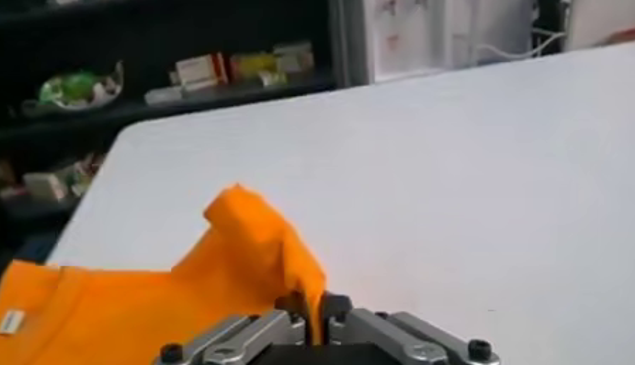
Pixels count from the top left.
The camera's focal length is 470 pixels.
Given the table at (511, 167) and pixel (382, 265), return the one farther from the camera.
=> The table at (511, 167).
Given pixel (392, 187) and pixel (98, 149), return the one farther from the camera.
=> Pixel (98, 149).
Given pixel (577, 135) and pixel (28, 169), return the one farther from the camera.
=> Pixel (28, 169).
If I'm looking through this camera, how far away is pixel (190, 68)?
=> 69 inches.
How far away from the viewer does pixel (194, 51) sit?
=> 73 inches.
